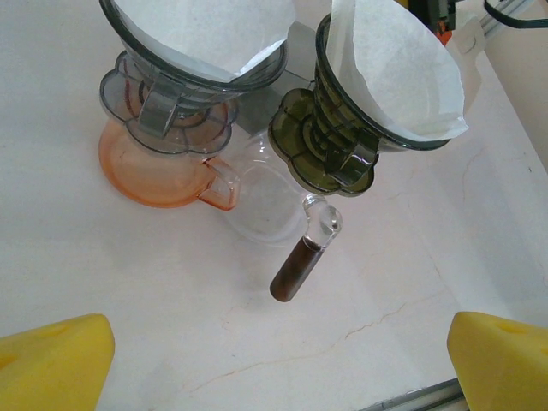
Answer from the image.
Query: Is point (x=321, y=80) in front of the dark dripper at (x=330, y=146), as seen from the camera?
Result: Yes
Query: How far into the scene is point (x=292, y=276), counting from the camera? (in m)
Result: 0.264 m
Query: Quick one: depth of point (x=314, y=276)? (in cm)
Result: 34.2 cm
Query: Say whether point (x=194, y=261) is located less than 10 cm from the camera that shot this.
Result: No
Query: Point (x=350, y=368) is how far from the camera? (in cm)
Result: 31.9 cm
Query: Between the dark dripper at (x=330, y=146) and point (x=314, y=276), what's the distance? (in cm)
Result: 16.4 cm
